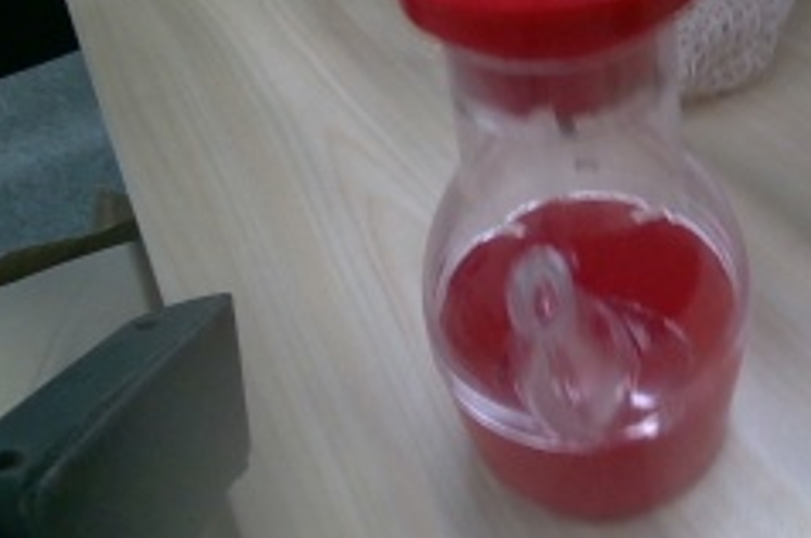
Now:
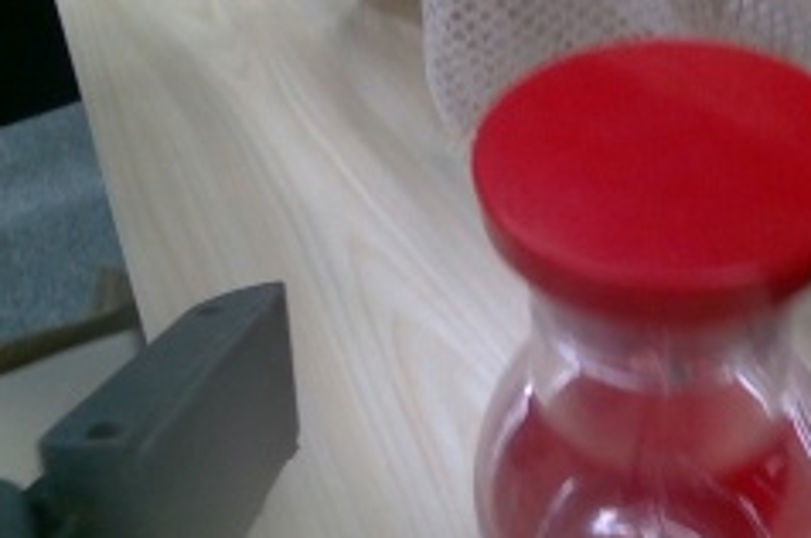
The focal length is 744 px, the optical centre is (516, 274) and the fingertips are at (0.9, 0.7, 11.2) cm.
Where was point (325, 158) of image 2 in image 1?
[304, 60]
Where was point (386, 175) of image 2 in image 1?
[362, 74]
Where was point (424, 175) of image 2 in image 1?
[398, 74]
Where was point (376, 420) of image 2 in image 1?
[349, 282]
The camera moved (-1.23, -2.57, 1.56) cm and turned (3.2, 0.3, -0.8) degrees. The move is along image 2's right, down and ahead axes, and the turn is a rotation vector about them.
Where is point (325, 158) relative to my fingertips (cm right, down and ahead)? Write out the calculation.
Match in image 1: (304, 60)
Lens distortion: small
With the camera's turn undone = (304, 60) rotated by (-3.2, -0.3, 0.8) degrees = (306, 101)
Parallax in y = 101 - 158 = -57 px
Pixels from centre = 101 - 274 = -173 px
Depth = (focal length · move down - pixels from centre · move ahead) / parallax = (744 · (-2.57) - (-173) · 1.56) / (-57) = (-1912.08 - (-269.88)) / (-57) = -1642.2 / (-57) = 28.8 cm
Right of the camera = (x - centre x) · depth / focal length = (325 - 516) · 28.8 / 744 = -7.4 cm
Down from the camera = (y - centre y) · depth / focal length = (158 - 274) · 28.8 / 744 = -4.5 cm
Offset = (right, down, depth) - fingertips = (-7.4, -4.5, 28.8) - (0.9, 0.7, 11.2) = (-8.3, -5.2, 17.6) cm
Is that point where the fingertips would close? no
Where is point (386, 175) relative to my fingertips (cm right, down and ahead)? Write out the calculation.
Match in image 1: (362, 74)
Lens distortion: small
With the camera's turn undone = (362, 74) rotated by (-3.2, -0.3, 0.8) degrees = (363, 116)
Parallax in y = 116 - 175 = -59 px
Pixels from centre = 116 - 274 = -158 px
Depth = (focal length · move down - pixels from centre · move ahead) / parallax = (744 · (-2.57) - (-158) · 1.56) / (-59) = (-1912.08 - (-246.48)) / (-59) = -1665.6 / (-59) = 28.2 cm
Right of the camera = (x - centre x) · depth / focal length = (386 - 516) · 28.2 / 744 = -4.9 cm
Down from the camera = (y - centre y) · depth / focal length = (175 - 274) · 28.2 / 744 = -3.8 cm
Offset = (right, down, depth) - fingertips = (-4.9, -3.8, 28.2) - (0.9, 0.7, 11.2) = (-5.8, -4.5, 17.0) cm
Is that point where the fingertips would close? no
